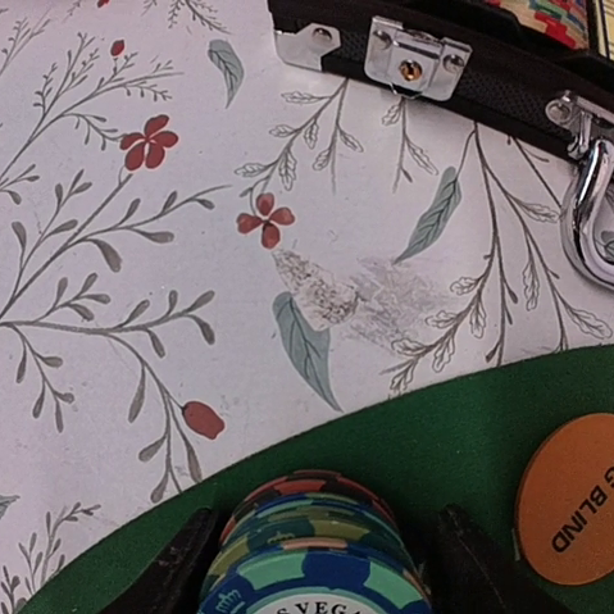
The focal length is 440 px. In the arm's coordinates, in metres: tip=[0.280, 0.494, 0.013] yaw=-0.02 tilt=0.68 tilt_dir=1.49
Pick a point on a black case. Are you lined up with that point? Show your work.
Black case: at (519, 69)
Where the gripper would land if lowered straight down: (327, 528)
Gap right in the image ≈ 0.053 m
Gap up in the image ≈ 0.110 m
Image right, in the arm's axes = (cos(yaw), sin(yaw)) = (cos(-0.02), sin(-0.02)) = (1.000, -0.020)
Image up, in the arm's axes = (-sin(yaw), cos(yaw)) = (0.020, 1.000)
Move = gap right × image right + gap up × image up = 0.053 × (1.000, -0.020) + 0.110 × (0.020, 1.000) = (0.055, 0.109) m
New position = tip + move = (0.280, 0.494) + (0.055, 0.109) = (0.335, 0.603) m
Length of the move = √(0.055² + 0.109²) = 0.122 m
Lined up (within 0.02 m)? 0.122 ≥ 0.02, so no
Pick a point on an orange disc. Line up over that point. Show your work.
Orange disc: at (589, 483)
Where the gripper would land if lowered straight down: (327, 528)
Gap right in the image ≈ 0.071 m
Gap up in the image ≈ 0.003 m
Image right, in the arm's axes = (cos(yaw), sin(yaw)) = (cos(-0.02), sin(-0.02)) = (1.000, -0.020)
Image up, in the arm's axes = (-sin(yaw), cos(yaw)) = (0.020, 1.000)
Move = gap right × image right + gap up × image up = 0.071 × (1.000, -0.020) + 0.003 × (0.020, 1.000) = (0.071, 0.002) m
New position = tip + move = (0.280, 0.494) + (0.071, 0.002) = (0.351, 0.496) m
Length of the move = √(0.071² + 0.002²) = 0.071 m
Lined up before moving (within 0.02 m)? 0.071 ≥ 0.02, so no
